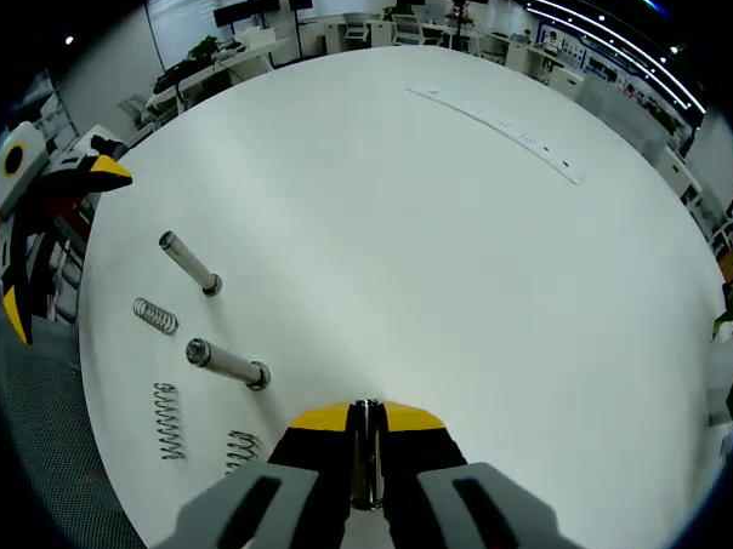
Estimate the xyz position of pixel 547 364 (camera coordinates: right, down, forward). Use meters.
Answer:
(0.115, 0.056, 0.125)

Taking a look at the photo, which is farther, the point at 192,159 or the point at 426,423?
the point at 192,159

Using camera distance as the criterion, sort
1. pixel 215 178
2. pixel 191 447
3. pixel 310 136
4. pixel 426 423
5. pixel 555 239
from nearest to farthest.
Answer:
1. pixel 426 423
2. pixel 191 447
3. pixel 555 239
4. pixel 215 178
5. pixel 310 136

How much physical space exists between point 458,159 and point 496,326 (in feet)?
0.565

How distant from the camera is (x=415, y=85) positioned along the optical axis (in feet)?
1.167

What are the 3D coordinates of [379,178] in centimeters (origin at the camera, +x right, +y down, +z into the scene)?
(1.1, -8.4, 21.2)

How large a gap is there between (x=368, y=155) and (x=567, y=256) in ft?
0.670

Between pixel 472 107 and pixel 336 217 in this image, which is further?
pixel 472 107

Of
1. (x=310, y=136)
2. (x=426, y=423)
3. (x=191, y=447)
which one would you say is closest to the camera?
(x=426, y=423)

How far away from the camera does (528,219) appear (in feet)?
0.605

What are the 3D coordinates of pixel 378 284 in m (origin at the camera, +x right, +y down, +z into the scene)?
(0.007, 0.006, 0.160)

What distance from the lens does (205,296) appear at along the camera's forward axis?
161 millimetres

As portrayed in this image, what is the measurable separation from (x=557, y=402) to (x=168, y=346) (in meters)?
0.269

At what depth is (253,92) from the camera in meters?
0.406

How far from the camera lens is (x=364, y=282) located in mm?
161

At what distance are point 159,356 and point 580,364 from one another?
30.1 cm

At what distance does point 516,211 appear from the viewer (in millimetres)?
189

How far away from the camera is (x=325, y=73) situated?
16.83 inches

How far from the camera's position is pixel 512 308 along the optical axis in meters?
0.146

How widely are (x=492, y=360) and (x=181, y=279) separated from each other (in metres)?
0.233

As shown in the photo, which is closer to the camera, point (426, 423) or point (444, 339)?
point (426, 423)

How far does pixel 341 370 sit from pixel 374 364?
0.018 metres

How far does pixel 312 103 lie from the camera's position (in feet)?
1.054
